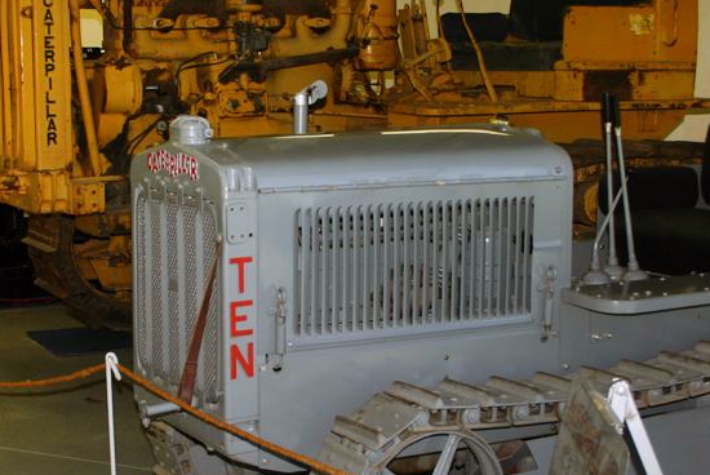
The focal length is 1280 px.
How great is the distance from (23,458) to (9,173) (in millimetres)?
2315

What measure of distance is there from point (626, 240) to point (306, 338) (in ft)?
5.33

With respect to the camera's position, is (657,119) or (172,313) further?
(657,119)

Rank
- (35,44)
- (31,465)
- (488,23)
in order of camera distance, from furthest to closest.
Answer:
(488,23)
(35,44)
(31,465)

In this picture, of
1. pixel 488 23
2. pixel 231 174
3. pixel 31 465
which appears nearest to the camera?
pixel 231 174

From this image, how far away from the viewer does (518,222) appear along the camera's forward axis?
4.45 metres

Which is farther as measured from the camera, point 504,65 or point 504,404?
point 504,65

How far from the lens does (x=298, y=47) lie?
854 cm

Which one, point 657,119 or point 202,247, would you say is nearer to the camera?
point 202,247

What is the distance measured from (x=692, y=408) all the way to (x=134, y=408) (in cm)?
302

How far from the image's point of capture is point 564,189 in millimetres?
4510

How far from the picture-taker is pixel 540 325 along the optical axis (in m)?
4.52

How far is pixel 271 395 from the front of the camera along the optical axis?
4.10 metres

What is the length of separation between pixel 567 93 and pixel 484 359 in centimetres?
394

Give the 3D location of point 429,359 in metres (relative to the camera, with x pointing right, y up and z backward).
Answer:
(0.25, -0.41, -4.33)

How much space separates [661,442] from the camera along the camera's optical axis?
14.7 ft

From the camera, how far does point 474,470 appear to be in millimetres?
4664

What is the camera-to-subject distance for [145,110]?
813 centimetres

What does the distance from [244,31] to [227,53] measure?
22cm

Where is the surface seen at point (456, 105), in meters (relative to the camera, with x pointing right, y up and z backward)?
(0.61, 0.80, -7.78)

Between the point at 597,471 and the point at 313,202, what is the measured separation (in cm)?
139

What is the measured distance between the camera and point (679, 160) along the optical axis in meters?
8.05

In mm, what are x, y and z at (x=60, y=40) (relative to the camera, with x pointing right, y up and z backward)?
(-1732, 1156, -7483)
